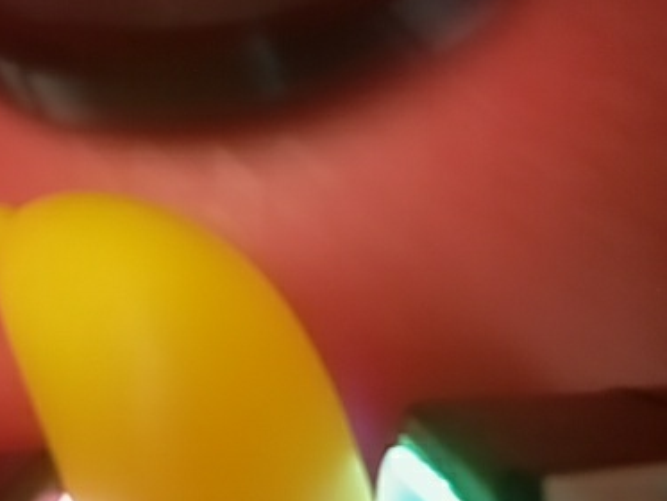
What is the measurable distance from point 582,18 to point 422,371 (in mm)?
51

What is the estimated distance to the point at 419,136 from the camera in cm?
7.9

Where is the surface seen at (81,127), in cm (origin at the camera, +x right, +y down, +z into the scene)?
(-3.3, -1.6, 7.4)

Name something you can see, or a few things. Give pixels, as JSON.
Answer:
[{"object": "banana", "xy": [183, 416]}]

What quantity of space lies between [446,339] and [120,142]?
4.9cm

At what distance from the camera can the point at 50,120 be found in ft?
0.243

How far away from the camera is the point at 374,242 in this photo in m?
0.077

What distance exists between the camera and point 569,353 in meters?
0.078

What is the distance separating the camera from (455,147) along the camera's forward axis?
7.9 centimetres

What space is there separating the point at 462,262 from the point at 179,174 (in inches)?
1.50

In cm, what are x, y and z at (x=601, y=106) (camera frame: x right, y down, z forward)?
(3.5, -1.9, 8.2)

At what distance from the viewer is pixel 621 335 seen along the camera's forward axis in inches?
3.12

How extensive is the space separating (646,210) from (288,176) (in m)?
0.047

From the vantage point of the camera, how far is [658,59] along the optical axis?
83 millimetres

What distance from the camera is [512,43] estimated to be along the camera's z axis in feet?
0.267
